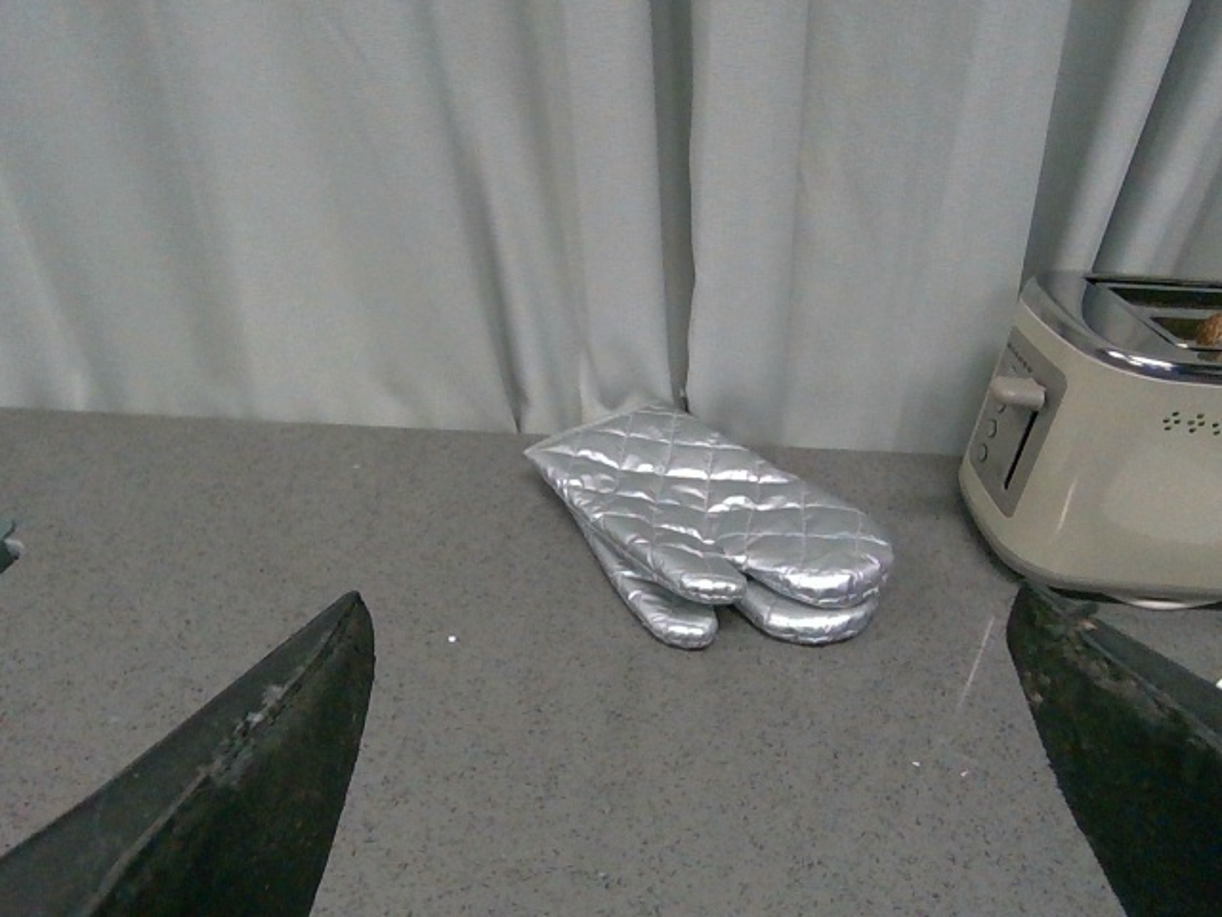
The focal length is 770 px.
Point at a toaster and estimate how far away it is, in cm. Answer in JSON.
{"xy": [1093, 459], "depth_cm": 47.4}
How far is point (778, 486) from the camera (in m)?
0.572
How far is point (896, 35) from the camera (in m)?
0.519
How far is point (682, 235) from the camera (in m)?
0.612
